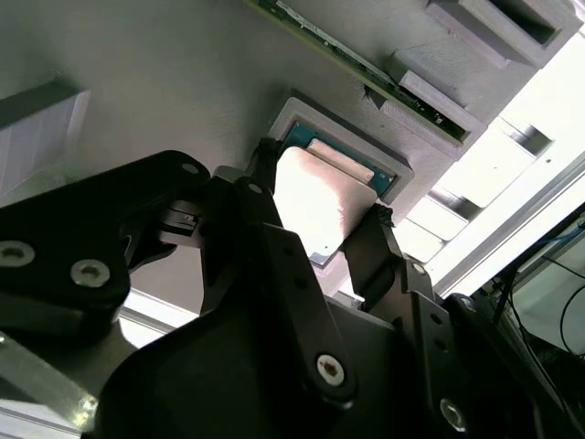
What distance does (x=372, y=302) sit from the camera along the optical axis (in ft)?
0.400

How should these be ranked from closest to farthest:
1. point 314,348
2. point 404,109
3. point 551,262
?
1. point 314,348
2. point 404,109
3. point 551,262

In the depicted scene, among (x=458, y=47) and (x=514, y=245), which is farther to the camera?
(x=514, y=245)

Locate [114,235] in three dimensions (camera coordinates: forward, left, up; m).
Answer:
(0.074, 0.036, -0.004)

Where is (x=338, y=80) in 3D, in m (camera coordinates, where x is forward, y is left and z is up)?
(0.136, -0.018, 0.052)

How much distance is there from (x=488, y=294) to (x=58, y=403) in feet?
4.607

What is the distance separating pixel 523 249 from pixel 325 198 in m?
0.114

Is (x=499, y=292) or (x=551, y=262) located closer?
(x=551, y=262)

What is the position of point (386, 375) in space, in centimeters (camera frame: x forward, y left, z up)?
(7.5, -2.0, -3.3)

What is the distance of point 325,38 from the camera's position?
0.386ft

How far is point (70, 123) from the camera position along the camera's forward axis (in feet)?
0.470

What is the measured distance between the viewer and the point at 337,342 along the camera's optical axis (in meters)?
0.069

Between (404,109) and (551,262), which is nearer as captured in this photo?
(404,109)

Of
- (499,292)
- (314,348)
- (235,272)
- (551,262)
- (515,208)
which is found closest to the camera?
(314,348)

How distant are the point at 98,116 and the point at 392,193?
12.3cm

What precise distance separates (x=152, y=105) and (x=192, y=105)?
1.6 cm

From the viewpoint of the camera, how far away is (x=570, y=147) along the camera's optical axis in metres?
0.155

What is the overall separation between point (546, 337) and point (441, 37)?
149.2cm

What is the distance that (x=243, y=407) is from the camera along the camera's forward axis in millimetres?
59

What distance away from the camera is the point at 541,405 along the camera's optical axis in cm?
7.9

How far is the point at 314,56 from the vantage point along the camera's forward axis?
132mm

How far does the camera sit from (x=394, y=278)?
11.7 centimetres

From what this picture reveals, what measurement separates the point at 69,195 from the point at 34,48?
0.306 ft
